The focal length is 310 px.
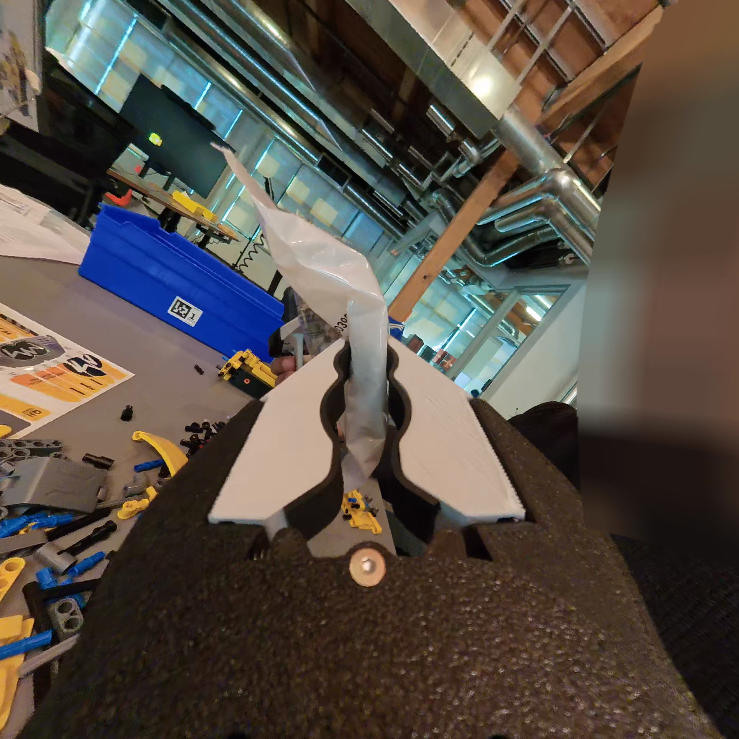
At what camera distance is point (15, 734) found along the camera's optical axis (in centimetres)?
10.7

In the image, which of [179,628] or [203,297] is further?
[203,297]

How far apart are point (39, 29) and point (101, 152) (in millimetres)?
1919

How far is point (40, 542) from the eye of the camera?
0.15 m

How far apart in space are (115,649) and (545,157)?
3150 millimetres

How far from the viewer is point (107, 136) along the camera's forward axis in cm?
158.0

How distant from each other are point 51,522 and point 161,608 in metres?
0.17

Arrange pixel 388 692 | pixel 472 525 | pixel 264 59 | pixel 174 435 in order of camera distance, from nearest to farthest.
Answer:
pixel 388 692
pixel 472 525
pixel 174 435
pixel 264 59

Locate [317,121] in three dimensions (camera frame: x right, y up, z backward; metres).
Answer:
(-0.773, 3.699, -4.630)

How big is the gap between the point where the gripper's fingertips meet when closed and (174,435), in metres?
0.23

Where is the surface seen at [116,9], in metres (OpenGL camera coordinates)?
(-3.902, 5.567, -4.788)

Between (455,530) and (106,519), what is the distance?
8.73 inches

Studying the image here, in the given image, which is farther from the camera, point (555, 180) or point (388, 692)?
point (555, 180)

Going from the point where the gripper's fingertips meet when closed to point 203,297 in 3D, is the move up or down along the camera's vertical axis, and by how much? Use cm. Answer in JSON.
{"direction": "up", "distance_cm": 9.5}

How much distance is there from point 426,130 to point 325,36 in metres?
1.57

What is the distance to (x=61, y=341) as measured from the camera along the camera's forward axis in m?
0.29

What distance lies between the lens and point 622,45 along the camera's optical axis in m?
1.99

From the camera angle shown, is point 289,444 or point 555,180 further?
point 555,180

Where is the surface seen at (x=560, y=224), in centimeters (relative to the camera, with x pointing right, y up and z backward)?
(156.0, 117.9, -253.0)

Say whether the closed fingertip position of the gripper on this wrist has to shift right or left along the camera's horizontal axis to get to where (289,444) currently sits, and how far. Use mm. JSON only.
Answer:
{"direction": "left", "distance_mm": 21}

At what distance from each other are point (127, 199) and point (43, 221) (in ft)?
11.39

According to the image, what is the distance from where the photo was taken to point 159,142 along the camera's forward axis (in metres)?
4.93

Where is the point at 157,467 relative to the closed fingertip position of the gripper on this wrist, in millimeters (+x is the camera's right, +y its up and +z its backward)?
(-162, -89, -85)

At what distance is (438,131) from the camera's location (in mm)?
3656

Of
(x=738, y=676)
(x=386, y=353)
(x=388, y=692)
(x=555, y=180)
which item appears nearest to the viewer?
(x=388, y=692)

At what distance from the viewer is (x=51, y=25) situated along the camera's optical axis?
4615mm

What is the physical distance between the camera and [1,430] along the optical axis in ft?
0.60
